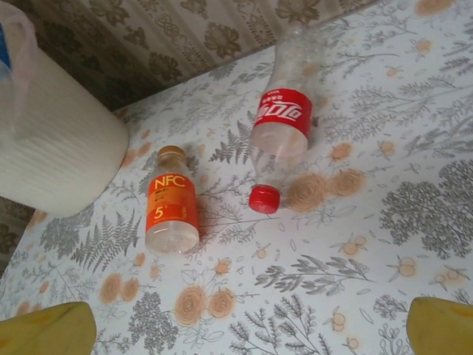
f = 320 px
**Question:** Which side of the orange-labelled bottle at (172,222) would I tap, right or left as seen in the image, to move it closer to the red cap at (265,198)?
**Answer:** left

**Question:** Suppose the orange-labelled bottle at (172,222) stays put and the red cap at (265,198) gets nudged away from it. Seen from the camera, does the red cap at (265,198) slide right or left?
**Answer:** right

